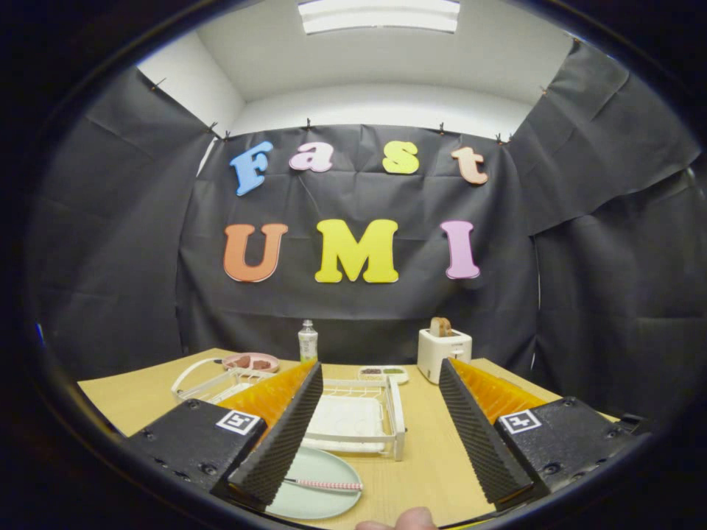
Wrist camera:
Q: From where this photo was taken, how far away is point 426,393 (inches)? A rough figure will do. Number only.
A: 21
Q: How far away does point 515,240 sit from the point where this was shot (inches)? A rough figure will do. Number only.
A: 38
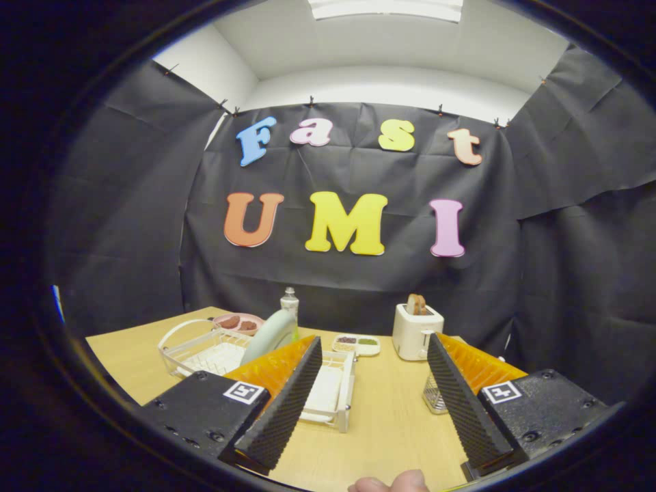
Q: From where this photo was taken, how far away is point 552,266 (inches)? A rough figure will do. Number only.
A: 20
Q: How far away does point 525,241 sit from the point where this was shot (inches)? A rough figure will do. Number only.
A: 29
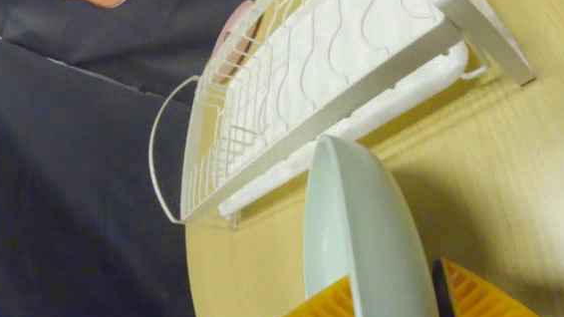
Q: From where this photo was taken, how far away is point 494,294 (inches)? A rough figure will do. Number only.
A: 3
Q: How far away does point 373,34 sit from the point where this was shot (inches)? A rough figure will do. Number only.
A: 10
